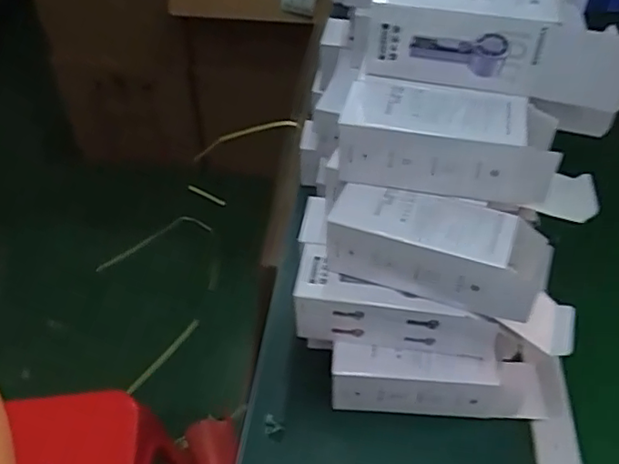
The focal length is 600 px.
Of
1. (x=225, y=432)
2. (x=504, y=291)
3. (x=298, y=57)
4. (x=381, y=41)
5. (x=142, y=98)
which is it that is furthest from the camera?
(x=142, y=98)

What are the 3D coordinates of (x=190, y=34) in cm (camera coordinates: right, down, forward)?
(-33.9, -56.5, 170.6)

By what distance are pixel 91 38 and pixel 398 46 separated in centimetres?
158.8

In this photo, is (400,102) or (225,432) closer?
(400,102)

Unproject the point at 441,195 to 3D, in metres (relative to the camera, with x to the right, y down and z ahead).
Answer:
(0.124, -0.035, 0.567)

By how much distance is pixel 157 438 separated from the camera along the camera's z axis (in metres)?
1.045

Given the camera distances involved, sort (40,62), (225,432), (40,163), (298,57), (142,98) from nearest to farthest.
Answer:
1. (225,432)
2. (298,57)
3. (142,98)
4. (40,62)
5. (40,163)

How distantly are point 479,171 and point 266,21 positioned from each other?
1177mm

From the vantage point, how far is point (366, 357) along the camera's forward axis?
62.4 cm

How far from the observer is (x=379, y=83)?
593 millimetres

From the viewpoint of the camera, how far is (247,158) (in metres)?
1.901

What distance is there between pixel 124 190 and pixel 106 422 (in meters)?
1.888

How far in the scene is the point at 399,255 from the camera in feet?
1.785

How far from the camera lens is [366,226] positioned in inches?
21.89

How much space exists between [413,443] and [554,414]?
0.496 feet

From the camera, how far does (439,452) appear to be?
62.1 centimetres

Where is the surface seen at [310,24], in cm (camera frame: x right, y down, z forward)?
(0.3, -52.7, 151.6)

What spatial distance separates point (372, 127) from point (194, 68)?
1399mm

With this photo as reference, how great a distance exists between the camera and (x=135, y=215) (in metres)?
2.795

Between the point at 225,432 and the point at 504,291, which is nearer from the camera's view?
the point at 504,291

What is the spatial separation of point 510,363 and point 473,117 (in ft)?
0.970

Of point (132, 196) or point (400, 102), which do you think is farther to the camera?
point (132, 196)

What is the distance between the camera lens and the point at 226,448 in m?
1.291
